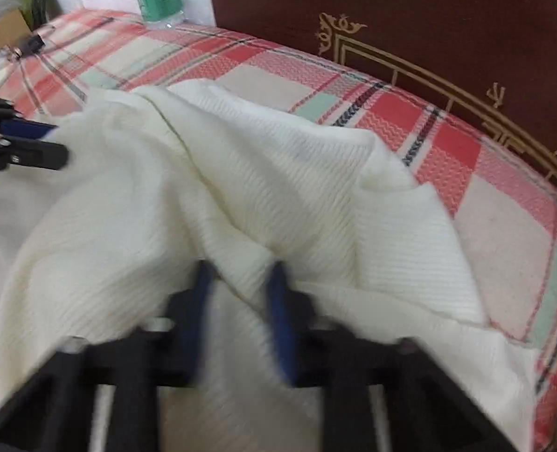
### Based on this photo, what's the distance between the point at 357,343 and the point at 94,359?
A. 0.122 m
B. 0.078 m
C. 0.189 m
B. 0.078 m

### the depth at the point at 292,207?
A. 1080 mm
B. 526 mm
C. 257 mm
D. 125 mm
D. 125 mm

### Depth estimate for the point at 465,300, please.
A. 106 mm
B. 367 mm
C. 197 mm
A. 106 mm

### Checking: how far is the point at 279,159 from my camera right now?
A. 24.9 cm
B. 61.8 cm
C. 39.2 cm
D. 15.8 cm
D. 15.8 cm

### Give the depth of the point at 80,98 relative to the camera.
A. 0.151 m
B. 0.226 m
B. 0.226 m

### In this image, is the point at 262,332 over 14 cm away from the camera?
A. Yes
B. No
B. No

